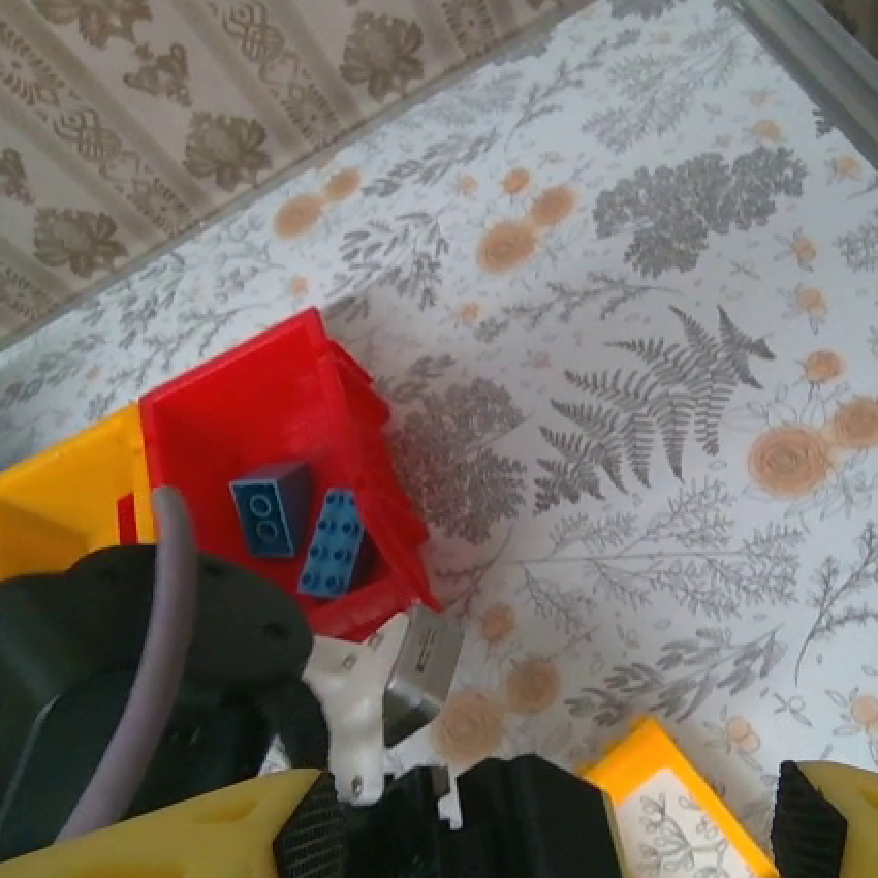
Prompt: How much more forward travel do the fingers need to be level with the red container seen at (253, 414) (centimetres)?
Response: 40.1 cm

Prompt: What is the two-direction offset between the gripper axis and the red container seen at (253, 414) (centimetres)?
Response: 17.9 cm left; 9.2 cm down

